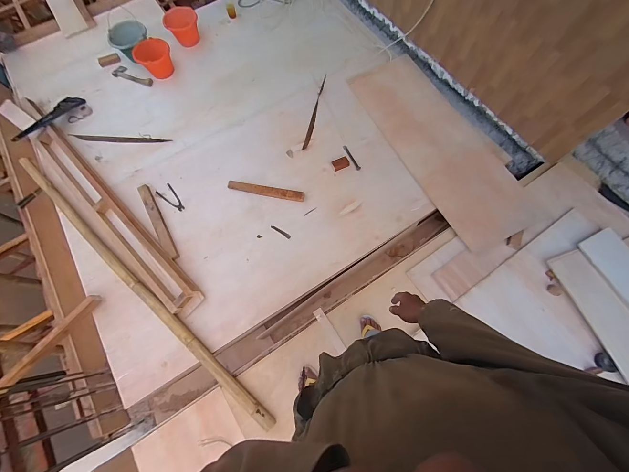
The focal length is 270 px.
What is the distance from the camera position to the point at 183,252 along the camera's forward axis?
5.171 feet

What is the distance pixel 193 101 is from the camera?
6.705 ft

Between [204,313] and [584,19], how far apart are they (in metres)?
2.183

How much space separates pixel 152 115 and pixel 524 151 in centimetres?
262.4

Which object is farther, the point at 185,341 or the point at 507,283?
the point at 507,283

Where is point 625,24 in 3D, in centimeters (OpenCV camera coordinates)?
(111.2, -75.7, 95.1)

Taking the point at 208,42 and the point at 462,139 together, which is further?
the point at 208,42

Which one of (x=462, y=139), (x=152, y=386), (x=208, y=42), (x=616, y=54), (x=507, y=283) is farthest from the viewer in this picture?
(x=208, y=42)

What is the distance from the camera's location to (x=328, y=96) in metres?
1.997

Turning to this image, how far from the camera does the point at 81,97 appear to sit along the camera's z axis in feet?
6.646

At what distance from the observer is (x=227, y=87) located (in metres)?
2.090

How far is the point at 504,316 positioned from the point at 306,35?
253.4 cm

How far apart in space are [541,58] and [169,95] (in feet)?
7.766

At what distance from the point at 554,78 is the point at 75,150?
2858 millimetres

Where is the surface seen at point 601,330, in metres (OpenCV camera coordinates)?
(1.522, 0.503, 1.412)

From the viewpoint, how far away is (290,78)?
6.788 feet

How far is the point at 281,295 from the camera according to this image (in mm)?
1526

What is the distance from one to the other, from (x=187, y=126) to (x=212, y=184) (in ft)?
1.817

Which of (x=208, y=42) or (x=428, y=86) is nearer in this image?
(x=428, y=86)

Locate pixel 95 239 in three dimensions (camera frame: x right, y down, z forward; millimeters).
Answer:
(-1301, 21, 1581)

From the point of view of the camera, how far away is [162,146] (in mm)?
1872

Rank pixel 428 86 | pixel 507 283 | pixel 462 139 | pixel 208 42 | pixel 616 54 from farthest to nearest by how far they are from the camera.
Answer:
pixel 208 42 > pixel 428 86 > pixel 462 139 > pixel 507 283 > pixel 616 54

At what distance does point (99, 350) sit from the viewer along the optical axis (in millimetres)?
1489
